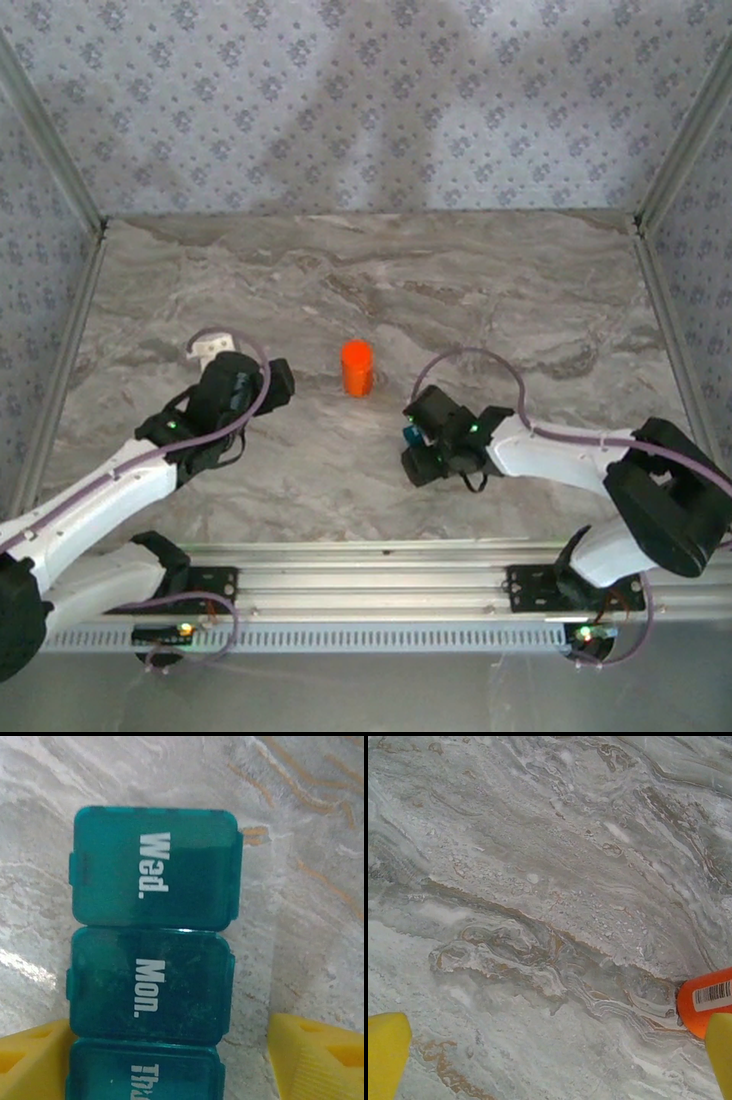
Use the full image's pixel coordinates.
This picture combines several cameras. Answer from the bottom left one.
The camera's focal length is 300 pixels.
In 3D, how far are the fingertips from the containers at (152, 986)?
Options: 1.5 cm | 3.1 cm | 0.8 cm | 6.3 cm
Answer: 3.1 cm
